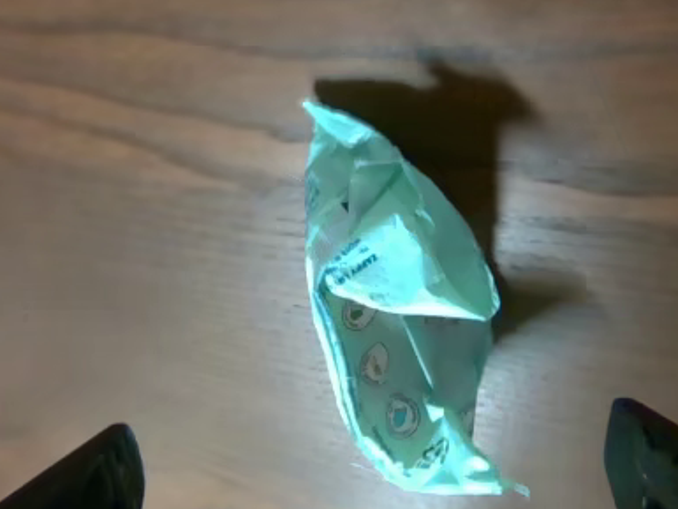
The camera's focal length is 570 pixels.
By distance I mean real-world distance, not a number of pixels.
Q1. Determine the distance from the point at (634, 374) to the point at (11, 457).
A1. Approx. 38.0 centimetres

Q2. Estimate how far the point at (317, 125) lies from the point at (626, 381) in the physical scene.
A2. Approx. 12.7 centimetres

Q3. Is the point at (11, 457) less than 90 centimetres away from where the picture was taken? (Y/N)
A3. Y

